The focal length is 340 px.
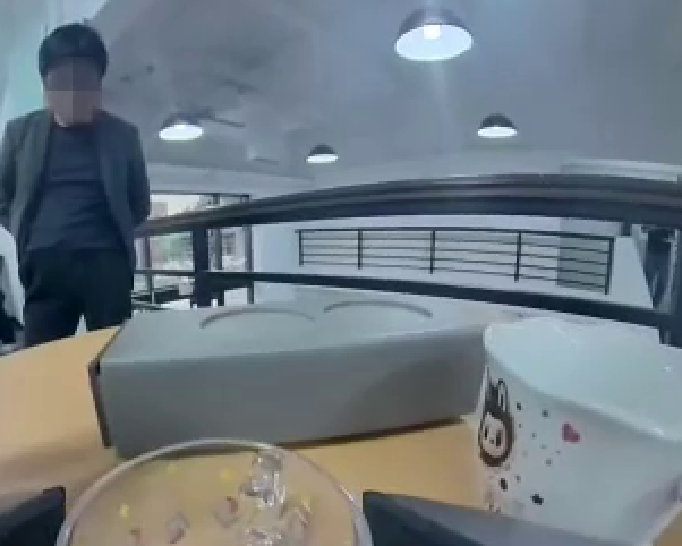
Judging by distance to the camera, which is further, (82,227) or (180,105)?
(180,105)

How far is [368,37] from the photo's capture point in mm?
4049

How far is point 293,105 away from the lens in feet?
17.099

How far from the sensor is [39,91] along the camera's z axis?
3.847 ft

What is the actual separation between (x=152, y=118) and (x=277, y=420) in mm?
5237

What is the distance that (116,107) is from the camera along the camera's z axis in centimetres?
368.2

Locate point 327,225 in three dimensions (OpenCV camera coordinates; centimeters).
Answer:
(-24.6, -92.7, 692.1)

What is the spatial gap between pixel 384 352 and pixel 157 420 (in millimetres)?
135

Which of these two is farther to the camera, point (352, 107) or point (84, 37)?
point (352, 107)

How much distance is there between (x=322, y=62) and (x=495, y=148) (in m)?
2.678

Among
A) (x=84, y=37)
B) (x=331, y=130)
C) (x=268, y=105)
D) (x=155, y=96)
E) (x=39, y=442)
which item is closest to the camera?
(x=39, y=442)

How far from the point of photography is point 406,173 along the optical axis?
6.123 meters

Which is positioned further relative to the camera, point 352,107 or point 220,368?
point 352,107

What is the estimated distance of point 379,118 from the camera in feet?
18.122

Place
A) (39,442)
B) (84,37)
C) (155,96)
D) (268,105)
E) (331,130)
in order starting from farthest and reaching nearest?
(331,130) > (268,105) > (155,96) > (84,37) > (39,442)

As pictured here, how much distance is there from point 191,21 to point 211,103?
1.605 metres

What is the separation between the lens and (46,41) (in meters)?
0.615

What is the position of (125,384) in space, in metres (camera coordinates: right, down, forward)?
(-0.110, 0.057, 0.148)

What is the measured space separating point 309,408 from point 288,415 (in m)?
0.013

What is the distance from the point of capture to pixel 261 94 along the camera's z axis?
4.865 meters

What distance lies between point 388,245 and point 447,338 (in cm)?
638.6

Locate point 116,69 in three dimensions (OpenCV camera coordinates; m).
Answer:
(-2.313, -2.498, 3.174)

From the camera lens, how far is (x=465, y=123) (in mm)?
5099
